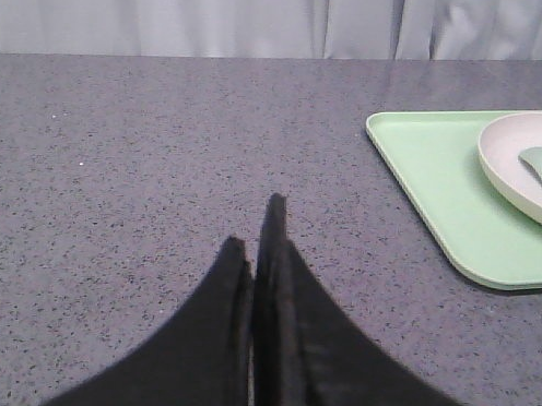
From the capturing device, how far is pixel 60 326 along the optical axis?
34.0 cm

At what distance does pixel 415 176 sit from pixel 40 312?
0.339 meters

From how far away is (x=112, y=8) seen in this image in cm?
68.0

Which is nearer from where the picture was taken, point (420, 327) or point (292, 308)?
point (292, 308)

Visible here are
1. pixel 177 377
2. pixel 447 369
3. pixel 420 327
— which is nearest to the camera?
pixel 177 377

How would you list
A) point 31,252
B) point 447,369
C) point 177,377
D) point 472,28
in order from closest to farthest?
point 177,377
point 447,369
point 31,252
point 472,28

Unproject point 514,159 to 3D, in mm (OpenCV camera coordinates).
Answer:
(240, -43, 534)

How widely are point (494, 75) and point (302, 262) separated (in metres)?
0.739

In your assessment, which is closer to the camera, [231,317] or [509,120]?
[231,317]

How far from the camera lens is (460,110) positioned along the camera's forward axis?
0.647 m

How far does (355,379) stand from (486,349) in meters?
0.315

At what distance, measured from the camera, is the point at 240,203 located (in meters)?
0.458

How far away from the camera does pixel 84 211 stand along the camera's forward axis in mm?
435

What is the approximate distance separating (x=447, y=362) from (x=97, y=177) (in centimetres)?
31.7

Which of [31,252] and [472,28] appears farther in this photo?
[472,28]

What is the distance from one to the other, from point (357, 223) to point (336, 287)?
0.080 metres

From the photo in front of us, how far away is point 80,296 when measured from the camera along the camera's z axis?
36.2cm

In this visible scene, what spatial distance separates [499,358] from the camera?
34.6 cm

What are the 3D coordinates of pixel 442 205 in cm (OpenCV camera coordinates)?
(14.8, 0.2, 47.1)

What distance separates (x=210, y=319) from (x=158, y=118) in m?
0.515

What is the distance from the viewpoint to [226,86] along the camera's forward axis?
25.83 inches

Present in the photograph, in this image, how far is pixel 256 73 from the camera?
69.9 cm

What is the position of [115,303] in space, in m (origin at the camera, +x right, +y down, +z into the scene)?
(-0.102, 0.066, 0.358)
